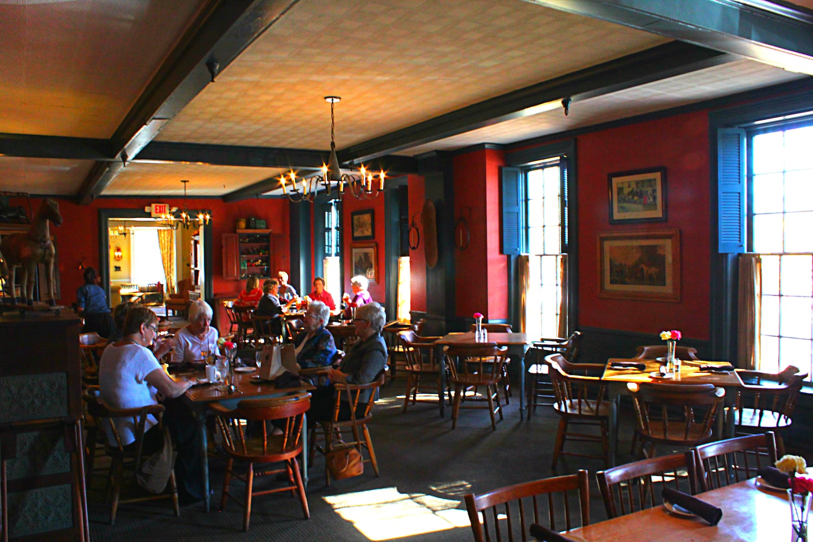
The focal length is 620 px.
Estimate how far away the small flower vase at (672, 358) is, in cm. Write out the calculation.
Edges: (671, 339), (671, 373)
Physical size ≈ 27.0 cm
Size in pixels = 373 - 339 = 34 px
Depth = focal length * physical size / size in pixels = 620 * 27.0 / 34 = 492.4 cm
